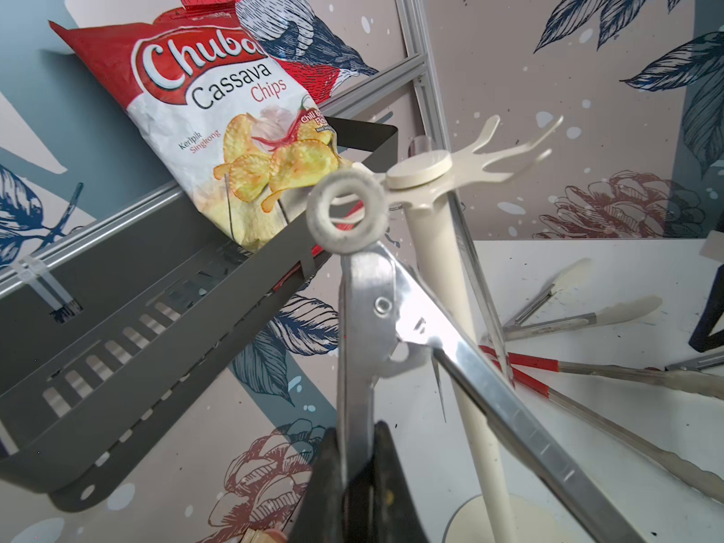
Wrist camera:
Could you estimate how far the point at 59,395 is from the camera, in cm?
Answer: approximately 20.0 cm
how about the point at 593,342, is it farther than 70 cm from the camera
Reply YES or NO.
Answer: NO
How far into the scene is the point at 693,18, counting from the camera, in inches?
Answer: approximately 18.8 in
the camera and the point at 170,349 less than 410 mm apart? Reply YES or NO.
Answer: YES
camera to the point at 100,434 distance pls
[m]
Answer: approximately 0.147 m
